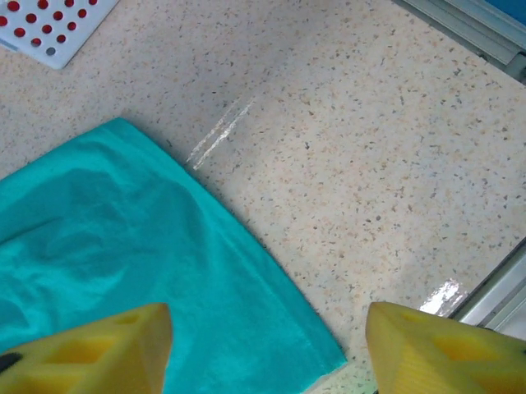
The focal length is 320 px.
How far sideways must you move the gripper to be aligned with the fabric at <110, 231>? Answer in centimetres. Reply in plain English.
For the fingers to line up with the fabric at <110, 231>, the hand should shift 13.7 cm left.

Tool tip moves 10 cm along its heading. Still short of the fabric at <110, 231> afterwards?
yep

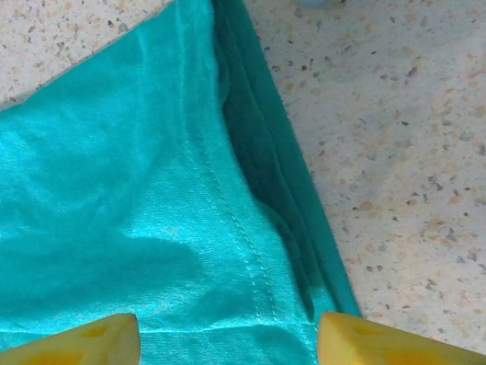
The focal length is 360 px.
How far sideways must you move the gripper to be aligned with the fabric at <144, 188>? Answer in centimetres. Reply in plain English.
For the fingers to line up with the fabric at <144, 188>, the hand should shift 3.3 cm left.

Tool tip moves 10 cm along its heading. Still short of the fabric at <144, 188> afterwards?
nope

